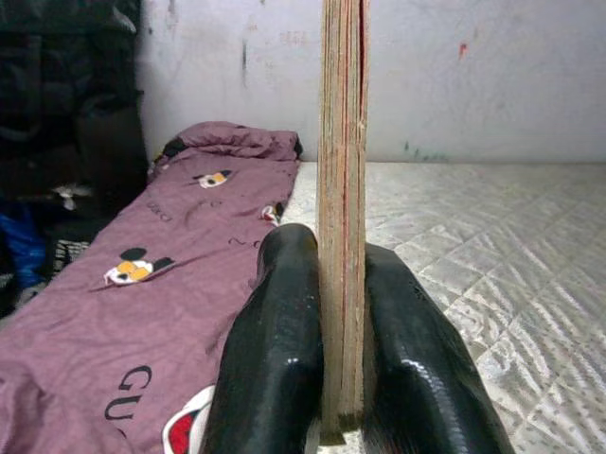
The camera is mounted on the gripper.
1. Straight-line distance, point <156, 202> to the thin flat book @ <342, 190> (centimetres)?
106.6 cm
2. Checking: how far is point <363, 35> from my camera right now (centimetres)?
8.0 cm
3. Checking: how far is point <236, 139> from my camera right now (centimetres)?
136.2 cm
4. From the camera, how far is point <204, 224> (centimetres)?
95.4 cm
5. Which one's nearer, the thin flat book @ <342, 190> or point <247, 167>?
the thin flat book @ <342, 190>
